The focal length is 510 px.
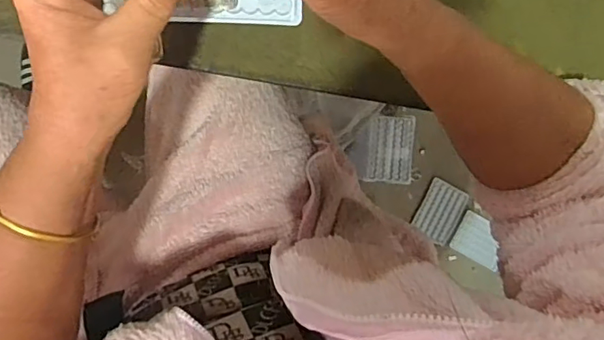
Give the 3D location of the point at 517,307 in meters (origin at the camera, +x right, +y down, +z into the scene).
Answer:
(0.124, 0.078, 0.303)

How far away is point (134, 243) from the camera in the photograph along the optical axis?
47.5 cm

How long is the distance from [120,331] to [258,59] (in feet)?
0.67

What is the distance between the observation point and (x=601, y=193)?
1.054 ft

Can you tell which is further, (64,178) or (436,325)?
(64,178)

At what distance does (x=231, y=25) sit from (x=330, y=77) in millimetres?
82

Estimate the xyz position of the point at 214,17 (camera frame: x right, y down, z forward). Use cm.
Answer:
(-6.1, -10.7, 34.8)

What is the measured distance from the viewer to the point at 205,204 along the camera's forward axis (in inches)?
19.01

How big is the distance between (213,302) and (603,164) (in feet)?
0.98

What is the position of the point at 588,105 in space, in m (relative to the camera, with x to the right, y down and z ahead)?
(0.188, -0.043, 0.330)

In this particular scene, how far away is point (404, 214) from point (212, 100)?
2.407 feet

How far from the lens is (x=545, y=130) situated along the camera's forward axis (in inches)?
12.43

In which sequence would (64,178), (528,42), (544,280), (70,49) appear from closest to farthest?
(70,49)
(64,178)
(544,280)
(528,42)

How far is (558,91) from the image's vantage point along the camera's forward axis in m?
0.31

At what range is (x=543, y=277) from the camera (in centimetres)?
30.7

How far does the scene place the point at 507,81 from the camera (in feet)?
0.96

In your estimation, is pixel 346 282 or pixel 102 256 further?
pixel 102 256

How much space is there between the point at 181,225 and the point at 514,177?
0.29m

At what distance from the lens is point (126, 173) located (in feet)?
2.37

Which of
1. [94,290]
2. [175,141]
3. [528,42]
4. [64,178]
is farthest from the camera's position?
[175,141]

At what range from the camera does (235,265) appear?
0.46 meters

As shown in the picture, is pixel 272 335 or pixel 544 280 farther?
pixel 272 335

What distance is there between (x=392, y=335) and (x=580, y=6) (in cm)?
30.9
